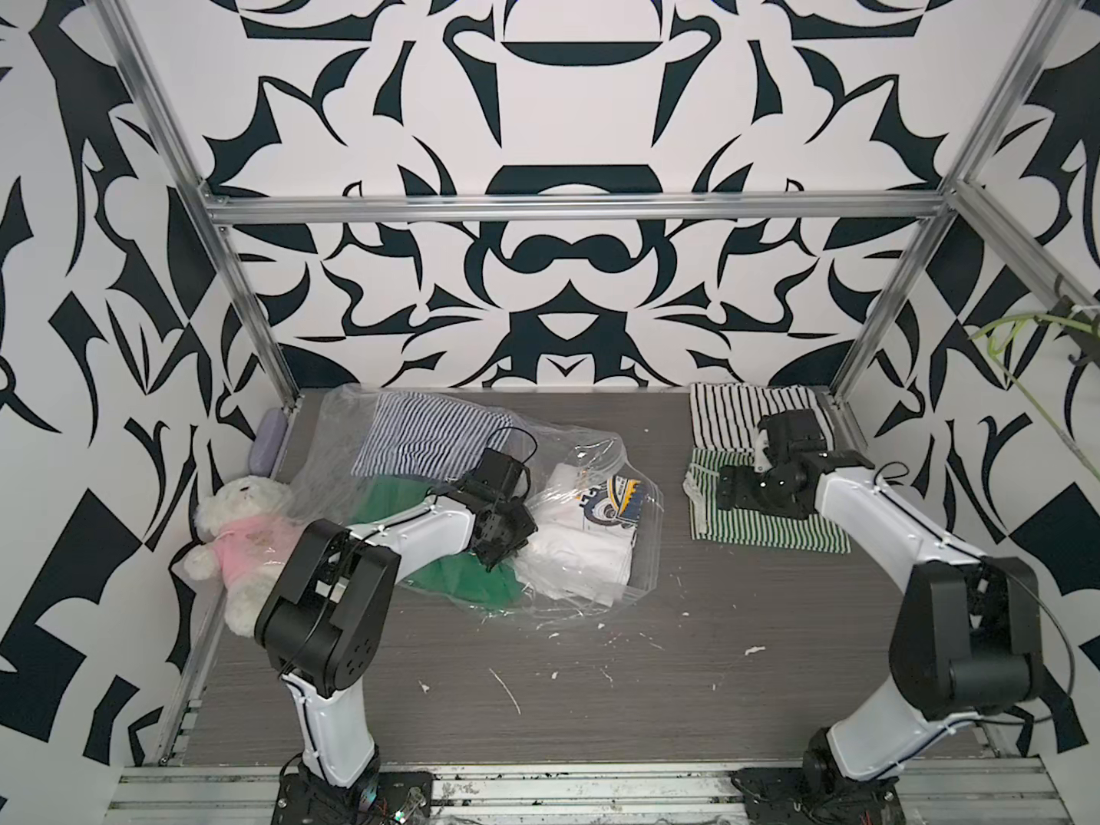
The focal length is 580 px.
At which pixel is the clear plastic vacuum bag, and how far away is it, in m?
(598, 543), 0.977 m
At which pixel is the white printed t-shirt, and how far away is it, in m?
(583, 542), 0.982 m
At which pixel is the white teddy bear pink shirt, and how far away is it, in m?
(245, 526), 0.918 m
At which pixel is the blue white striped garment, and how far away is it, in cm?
(407, 433), 105.7 cm
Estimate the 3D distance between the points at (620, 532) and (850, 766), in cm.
45.6
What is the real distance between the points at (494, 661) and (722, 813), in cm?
36.1
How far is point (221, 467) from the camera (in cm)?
101.9
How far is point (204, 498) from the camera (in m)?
0.96
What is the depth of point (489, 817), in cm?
74.2
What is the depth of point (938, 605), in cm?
46.5
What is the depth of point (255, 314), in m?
1.08
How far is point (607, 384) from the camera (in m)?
1.26
